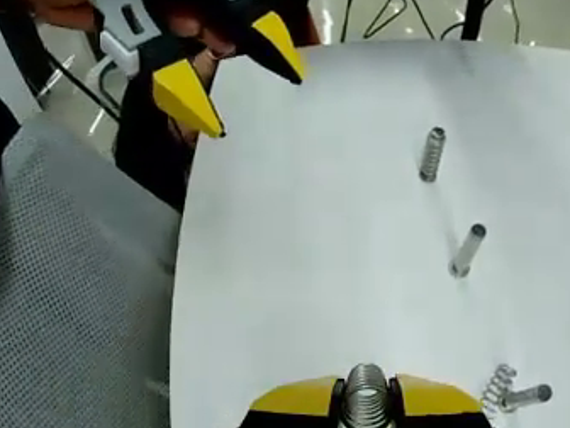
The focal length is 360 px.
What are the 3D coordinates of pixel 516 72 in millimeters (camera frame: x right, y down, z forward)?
(312, -205, 397)

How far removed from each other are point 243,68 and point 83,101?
217.7 cm

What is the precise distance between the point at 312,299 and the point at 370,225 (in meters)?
0.081

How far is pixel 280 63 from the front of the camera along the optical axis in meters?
0.205

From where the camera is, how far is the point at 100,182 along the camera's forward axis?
27.6 cm

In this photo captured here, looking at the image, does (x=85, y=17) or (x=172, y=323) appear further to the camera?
(x=172, y=323)

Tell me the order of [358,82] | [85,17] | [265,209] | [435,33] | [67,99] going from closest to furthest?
[85,17]
[265,209]
[358,82]
[435,33]
[67,99]

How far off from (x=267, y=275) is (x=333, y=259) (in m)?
0.055

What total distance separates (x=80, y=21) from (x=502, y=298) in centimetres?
39.1

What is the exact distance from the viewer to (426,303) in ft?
0.815

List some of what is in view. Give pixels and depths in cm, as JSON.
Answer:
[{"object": "spring", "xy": [365, 399], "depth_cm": 10.7}]

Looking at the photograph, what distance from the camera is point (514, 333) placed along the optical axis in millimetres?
218

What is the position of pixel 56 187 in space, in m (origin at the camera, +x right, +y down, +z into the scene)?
(-0.181, -0.021, 0.240)

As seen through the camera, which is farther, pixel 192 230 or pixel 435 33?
pixel 435 33

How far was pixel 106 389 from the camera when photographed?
0.755 ft

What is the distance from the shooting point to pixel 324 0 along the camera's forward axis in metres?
2.322

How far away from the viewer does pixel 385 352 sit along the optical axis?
0.234m

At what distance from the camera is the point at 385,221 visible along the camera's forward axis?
0.295 meters
